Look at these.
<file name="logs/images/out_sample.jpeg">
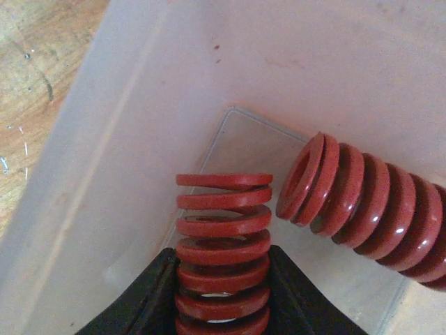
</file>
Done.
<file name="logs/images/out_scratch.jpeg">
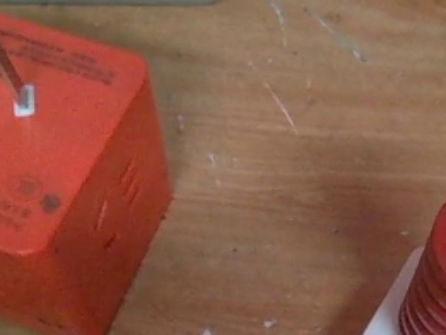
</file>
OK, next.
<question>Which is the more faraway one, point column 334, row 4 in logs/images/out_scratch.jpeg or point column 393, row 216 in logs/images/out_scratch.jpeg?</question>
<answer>point column 334, row 4 in logs/images/out_scratch.jpeg</answer>
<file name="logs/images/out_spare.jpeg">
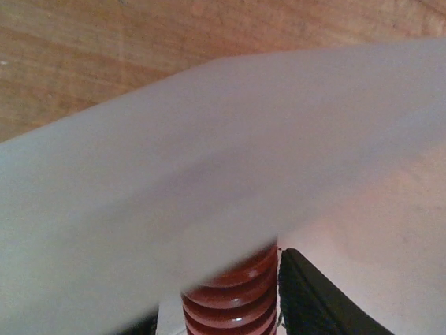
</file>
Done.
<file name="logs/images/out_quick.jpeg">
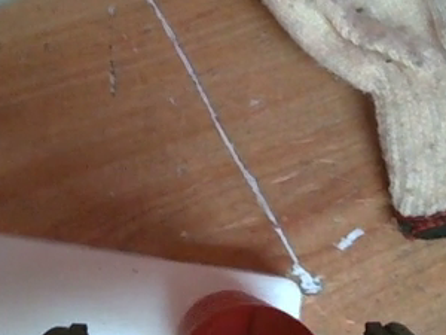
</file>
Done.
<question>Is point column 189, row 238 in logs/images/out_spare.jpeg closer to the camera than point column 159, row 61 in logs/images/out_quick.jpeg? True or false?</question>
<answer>true</answer>
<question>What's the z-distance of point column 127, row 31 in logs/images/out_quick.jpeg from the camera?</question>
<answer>about 19.3 centimeters</answer>
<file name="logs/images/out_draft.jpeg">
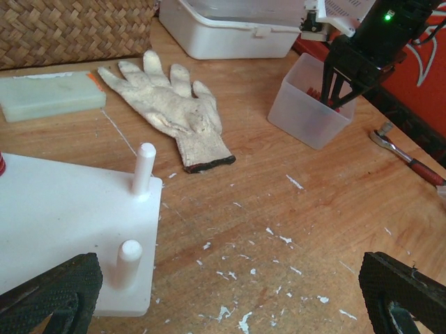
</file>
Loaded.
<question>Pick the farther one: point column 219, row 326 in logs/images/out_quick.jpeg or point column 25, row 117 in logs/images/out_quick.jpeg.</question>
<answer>point column 25, row 117 in logs/images/out_quick.jpeg</answer>
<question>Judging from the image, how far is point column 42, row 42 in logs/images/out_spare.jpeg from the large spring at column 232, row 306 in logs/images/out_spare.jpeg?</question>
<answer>about 8.1 centimeters</answer>
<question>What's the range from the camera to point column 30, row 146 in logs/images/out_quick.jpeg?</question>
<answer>about 18.5 centimeters</answer>
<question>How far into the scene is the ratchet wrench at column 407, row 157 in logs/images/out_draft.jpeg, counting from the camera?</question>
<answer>about 48.7 centimeters</answer>
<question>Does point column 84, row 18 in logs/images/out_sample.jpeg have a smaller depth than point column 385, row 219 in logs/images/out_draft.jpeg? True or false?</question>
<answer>true</answer>
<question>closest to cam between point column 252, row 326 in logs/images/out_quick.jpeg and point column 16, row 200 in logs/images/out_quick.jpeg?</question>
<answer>point column 252, row 326 in logs/images/out_quick.jpeg</answer>
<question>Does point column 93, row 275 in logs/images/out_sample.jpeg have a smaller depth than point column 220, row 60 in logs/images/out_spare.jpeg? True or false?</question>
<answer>false</answer>
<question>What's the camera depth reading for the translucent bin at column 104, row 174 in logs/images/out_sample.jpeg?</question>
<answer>about 10.7 centimeters</answer>
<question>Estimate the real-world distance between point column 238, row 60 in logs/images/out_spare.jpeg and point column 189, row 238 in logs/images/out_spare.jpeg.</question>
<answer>about 5.3 centimeters</answer>
